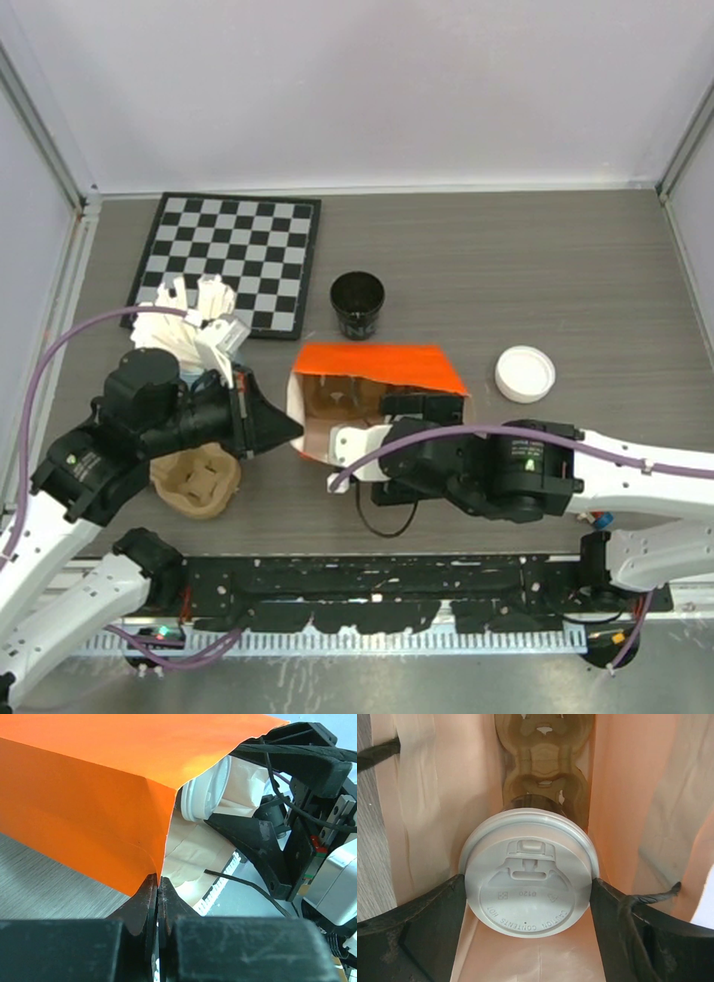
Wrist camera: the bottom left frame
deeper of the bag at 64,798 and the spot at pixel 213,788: the spot at pixel 213,788
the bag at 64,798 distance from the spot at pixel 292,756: 15.9 cm
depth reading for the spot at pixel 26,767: 14.6 cm
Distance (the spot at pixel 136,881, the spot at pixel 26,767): 10.1 cm
